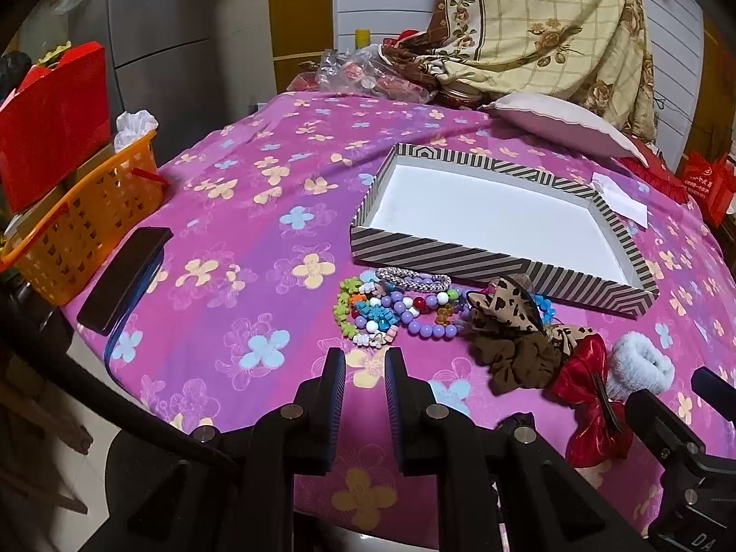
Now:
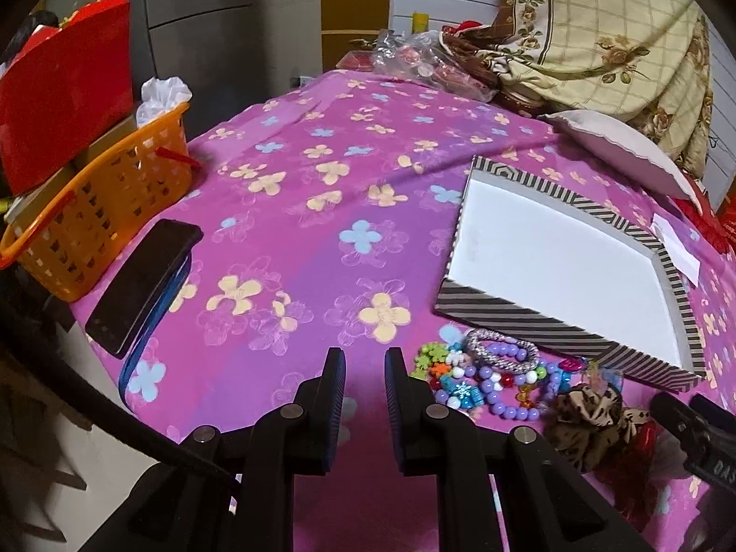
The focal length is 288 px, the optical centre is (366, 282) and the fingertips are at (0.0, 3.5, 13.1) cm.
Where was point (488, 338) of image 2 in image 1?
[403, 275]
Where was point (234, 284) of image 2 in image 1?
[197, 265]
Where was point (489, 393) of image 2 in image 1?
[402, 313]
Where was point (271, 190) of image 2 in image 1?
[226, 195]
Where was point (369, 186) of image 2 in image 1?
[304, 180]
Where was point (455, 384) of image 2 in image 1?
[370, 309]
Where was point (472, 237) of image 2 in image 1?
[393, 205]
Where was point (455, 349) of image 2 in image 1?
[368, 281]
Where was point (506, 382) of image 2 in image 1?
[418, 304]
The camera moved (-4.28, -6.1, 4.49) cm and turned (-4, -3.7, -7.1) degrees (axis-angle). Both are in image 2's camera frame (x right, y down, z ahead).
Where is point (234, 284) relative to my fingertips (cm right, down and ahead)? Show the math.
Same point in image 1: (197, 265)
Lens distortion: too large to triangulate
Depth ≈ 23.5 cm
Right of the camera ≈ -11.6 cm
Down from the camera ≈ 0.2 cm
From the fingertips = (right, down, depth) - fingertips = (-11.6, 0.2, 23.5) - (0.0, 3.5, 13.1) = (-11.6, -3.3, 10.4) cm
Is that point where the fingertips would close? no
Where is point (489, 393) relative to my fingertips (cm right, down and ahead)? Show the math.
Same point in image 1: (402, 313)
Lens distortion: too large to triangulate
Depth ≈ 16.9 cm
Right of the camera ≈ 8.2 cm
Down from the camera ≈ 7.4 cm
From the fingertips = (right, down, depth) - fingertips = (8.2, 7.4, 16.9) - (0.0, 3.5, 13.1) = (8.2, 3.9, 3.8) cm
Is that point where the fingertips would close? no
